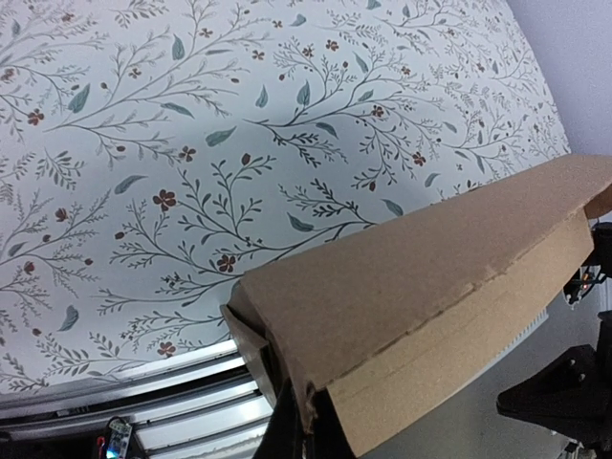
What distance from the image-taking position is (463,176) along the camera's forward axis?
383 millimetres

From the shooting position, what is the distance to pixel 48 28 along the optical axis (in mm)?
236

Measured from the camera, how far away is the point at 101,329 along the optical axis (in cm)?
23.2

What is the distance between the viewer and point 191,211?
0.27m

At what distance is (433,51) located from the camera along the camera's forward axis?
0.40 meters

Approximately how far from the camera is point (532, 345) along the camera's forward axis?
402 millimetres

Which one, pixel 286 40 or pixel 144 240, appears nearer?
pixel 144 240

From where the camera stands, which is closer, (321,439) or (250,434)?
(321,439)

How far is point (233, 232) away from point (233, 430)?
0.18 meters

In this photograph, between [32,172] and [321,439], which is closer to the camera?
[321,439]

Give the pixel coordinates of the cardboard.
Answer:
[421, 277]

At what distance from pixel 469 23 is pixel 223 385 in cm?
65.4

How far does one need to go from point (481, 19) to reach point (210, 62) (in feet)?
1.71

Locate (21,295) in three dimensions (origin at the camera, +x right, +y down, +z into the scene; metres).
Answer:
(-0.248, 0.062, 0.209)

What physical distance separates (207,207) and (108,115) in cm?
13.1

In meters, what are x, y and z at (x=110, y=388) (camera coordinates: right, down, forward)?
(-0.169, 0.144, 0.228)

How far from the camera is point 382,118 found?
351mm

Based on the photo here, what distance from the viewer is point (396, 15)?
15.30 inches
